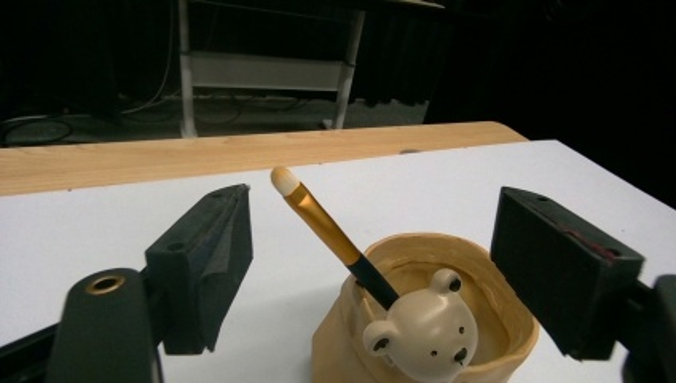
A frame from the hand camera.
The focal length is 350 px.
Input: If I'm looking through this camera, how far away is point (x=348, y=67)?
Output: About 166.9 cm
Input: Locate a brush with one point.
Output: (x=319, y=221)
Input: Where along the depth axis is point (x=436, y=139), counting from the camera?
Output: About 47.9 cm
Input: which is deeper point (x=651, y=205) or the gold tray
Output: No gold tray in view
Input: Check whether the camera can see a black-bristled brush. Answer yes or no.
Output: No
